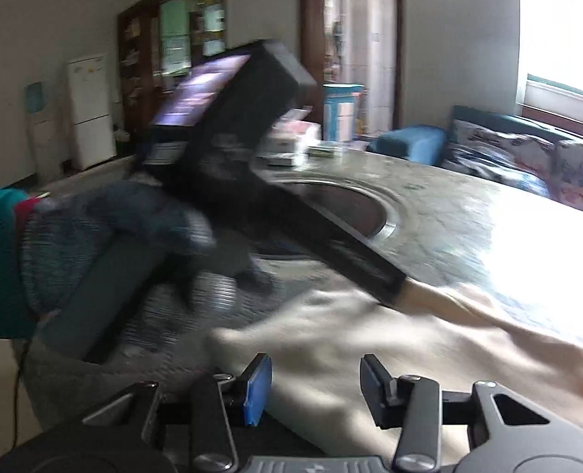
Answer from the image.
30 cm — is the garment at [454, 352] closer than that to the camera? yes
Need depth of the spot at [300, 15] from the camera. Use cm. 229.8
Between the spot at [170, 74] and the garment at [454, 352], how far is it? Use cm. 491.4
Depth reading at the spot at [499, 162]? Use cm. 156.7
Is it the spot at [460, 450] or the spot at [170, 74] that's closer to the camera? spot at [460, 450]
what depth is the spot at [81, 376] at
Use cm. 19.4
